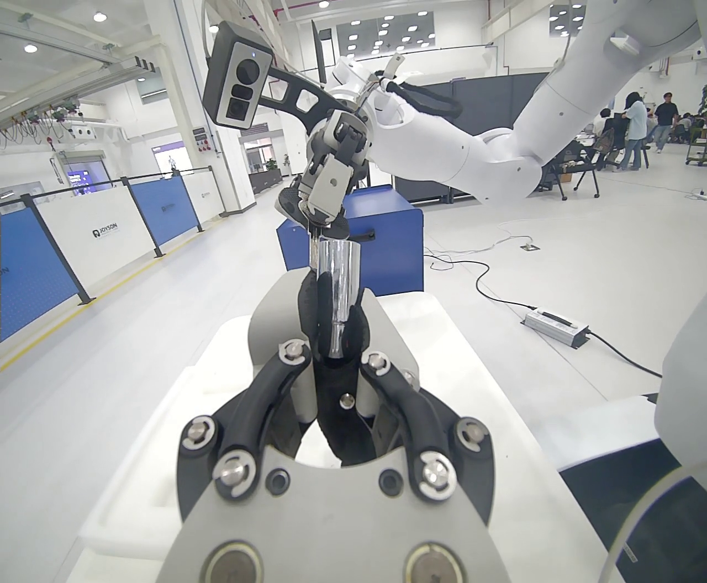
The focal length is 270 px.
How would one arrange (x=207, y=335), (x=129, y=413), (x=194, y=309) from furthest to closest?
(x=194, y=309) → (x=207, y=335) → (x=129, y=413)

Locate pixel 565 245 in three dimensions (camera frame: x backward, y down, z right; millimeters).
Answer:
(-2237, -453, 2009)

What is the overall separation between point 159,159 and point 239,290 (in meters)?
5.111

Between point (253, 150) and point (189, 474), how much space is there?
801.5cm

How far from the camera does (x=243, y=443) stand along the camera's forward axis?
6.3cm

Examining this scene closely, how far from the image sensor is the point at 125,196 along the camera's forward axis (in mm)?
3499

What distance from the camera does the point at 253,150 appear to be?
6.742 m

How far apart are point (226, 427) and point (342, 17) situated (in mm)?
7906

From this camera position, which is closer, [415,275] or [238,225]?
[415,275]

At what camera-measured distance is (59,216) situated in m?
2.562

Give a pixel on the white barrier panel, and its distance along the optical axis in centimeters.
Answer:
[119,228], 336.6 centimeters

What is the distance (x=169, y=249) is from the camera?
4325mm

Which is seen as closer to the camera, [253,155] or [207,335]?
[207,335]

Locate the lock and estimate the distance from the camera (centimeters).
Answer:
[337, 271], 11.5 centimeters

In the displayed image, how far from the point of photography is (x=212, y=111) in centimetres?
20.5

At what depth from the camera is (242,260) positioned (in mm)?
3206

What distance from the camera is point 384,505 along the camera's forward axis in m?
0.054

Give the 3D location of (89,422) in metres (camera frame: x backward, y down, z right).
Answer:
(-1.286, 0.655, -1.301)

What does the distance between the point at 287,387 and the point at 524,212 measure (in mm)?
3992
